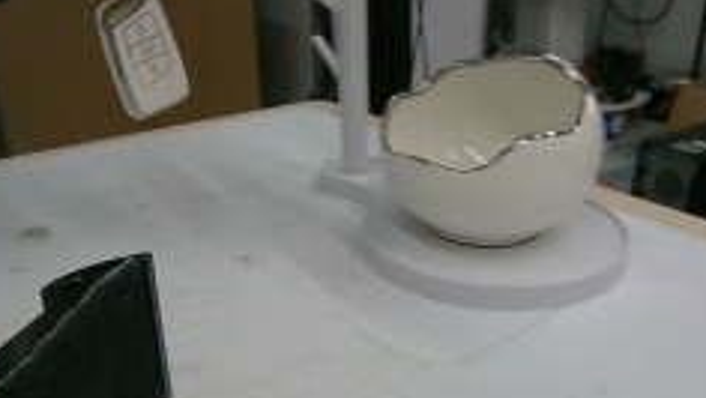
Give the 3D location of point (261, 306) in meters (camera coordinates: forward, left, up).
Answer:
(0.356, 0.049, -0.059)

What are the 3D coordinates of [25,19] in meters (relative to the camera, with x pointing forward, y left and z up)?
(1.689, 0.797, 0.435)

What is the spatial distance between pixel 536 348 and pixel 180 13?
1.63 meters

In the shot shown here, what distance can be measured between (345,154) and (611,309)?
0.25 metres

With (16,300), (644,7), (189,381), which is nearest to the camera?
(189,381)

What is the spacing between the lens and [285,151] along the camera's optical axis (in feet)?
2.05

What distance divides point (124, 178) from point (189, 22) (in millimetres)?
1301

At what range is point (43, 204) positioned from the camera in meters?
0.52

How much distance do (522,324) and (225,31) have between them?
63.94 inches

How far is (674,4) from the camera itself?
2.98 m

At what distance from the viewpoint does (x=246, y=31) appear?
1.83 meters

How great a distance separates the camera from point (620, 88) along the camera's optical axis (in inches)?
117.09

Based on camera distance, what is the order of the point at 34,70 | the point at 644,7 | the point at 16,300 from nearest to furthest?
the point at 16,300, the point at 34,70, the point at 644,7

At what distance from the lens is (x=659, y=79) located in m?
3.00

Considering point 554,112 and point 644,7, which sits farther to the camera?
point 644,7

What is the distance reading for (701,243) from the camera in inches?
16.17

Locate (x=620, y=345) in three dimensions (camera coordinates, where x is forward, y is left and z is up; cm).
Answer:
(31.0, -13.4, -7.3)

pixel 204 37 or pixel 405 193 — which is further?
pixel 204 37

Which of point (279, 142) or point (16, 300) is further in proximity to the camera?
point (279, 142)

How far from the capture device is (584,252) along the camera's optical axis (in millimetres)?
372

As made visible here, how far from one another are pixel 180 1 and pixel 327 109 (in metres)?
1.11

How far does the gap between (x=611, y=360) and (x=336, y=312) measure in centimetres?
14.2

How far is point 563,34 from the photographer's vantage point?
9.433ft
